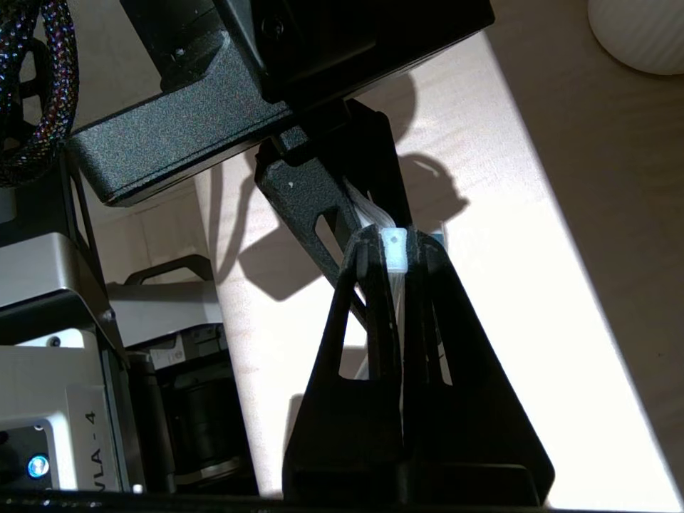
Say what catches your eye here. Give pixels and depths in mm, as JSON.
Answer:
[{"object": "white ribbed vessel", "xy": [673, 29], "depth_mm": 233}]

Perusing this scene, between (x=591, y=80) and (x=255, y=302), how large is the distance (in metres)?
0.25

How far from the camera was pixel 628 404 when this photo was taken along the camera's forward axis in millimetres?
227

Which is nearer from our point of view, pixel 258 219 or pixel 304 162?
pixel 304 162

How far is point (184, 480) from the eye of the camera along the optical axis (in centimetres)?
67.5

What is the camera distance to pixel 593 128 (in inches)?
10.65

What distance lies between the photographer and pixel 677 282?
24.0 centimetres

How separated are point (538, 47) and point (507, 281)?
156mm

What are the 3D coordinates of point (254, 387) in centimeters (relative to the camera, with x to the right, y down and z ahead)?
(-4.9, 7.4, 26.0)

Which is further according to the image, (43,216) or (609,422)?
(43,216)

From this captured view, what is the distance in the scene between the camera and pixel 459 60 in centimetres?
29.6

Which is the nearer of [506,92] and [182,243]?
[506,92]

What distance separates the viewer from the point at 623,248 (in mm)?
249

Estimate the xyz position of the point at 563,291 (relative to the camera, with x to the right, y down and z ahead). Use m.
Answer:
(0.121, 0.019, 0.247)

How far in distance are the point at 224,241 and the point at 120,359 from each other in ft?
0.70

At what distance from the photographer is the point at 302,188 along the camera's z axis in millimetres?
135

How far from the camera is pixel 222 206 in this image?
0.944ft

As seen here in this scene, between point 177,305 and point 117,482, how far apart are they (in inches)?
19.36
